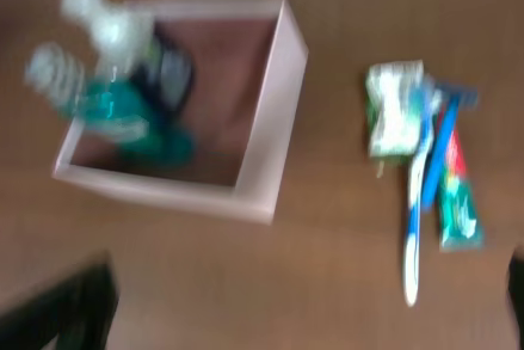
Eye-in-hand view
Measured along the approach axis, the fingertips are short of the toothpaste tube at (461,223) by 19.4 centimetres.
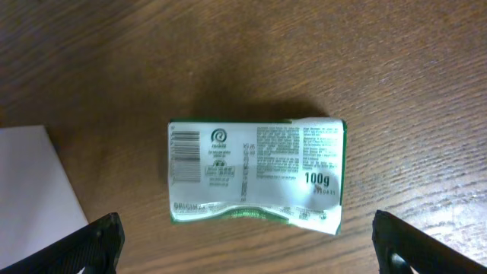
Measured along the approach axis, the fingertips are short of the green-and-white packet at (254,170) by 2.9 centimetres.
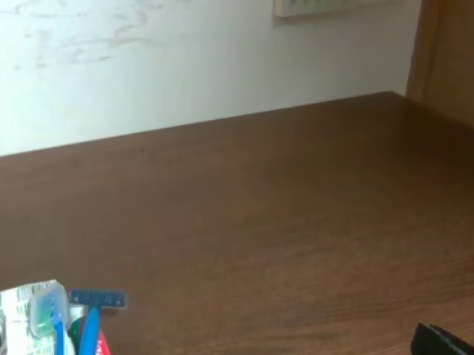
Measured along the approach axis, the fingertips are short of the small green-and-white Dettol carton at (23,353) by 13.0 centimetres.
